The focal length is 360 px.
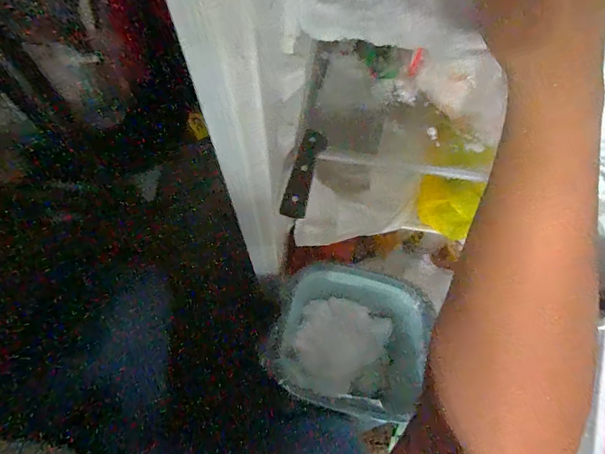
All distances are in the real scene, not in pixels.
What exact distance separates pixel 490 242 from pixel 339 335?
444 mm

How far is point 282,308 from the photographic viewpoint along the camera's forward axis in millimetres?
543

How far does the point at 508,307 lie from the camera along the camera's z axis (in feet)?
0.82

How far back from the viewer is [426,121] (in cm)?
48.5

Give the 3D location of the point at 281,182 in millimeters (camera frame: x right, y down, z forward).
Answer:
(-23, -50, 407)

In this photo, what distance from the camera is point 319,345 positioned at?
0.63 metres

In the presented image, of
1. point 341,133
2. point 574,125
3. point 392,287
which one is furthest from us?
point 392,287

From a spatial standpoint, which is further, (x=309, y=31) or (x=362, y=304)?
(x=362, y=304)

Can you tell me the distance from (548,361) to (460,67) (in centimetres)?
34.0

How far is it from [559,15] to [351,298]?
52.8 centimetres

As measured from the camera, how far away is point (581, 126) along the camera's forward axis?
0.22 metres

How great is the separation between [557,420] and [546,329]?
54 mm

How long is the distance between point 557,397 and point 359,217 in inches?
14.19

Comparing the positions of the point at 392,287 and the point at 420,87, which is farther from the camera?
the point at 392,287

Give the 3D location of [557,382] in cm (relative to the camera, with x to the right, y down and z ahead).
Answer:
(16.3, 9.9, 23.0)

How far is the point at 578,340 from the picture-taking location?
22.6 centimetres

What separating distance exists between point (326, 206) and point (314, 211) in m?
0.02

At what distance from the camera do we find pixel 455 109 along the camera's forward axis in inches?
18.35

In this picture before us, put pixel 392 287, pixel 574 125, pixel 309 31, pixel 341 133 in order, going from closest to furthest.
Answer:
1. pixel 574 125
2. pixel 309 31
3. pixel 341 133
4. pixel 392 287

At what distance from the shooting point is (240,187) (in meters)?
0.34

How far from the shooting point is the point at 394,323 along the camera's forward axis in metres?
0.65

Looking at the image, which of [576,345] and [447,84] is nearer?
[576,345]

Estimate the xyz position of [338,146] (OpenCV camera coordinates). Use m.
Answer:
(0.044, -0.100, 0.445)
